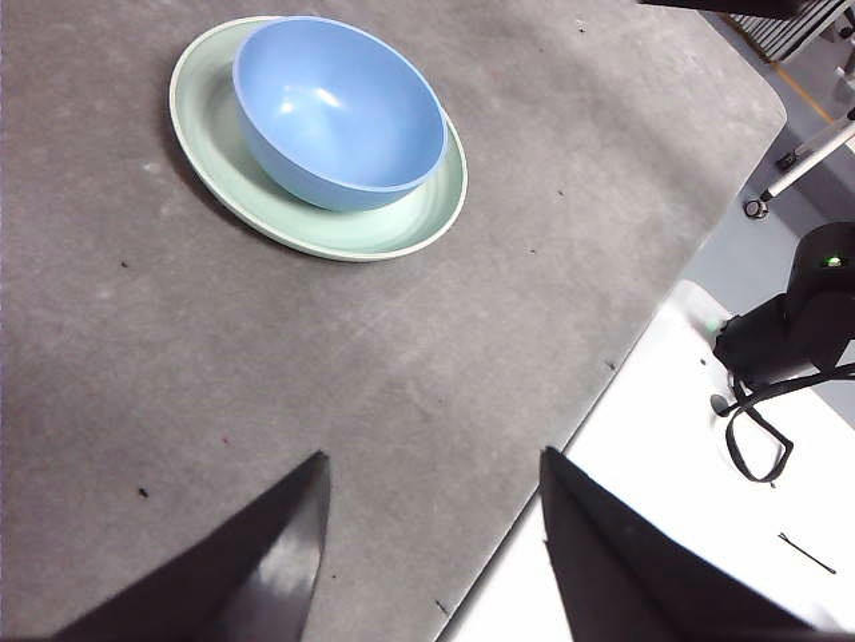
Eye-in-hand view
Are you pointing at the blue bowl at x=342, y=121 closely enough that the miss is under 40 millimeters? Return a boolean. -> false
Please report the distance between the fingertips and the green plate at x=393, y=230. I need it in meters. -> 0.310 meters.
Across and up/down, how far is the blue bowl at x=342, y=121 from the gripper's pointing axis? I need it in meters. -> Left: 0.070 meters, up: 0.053 meters.
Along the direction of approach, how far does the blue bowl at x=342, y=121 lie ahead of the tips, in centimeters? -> About 36.1 centimeters.
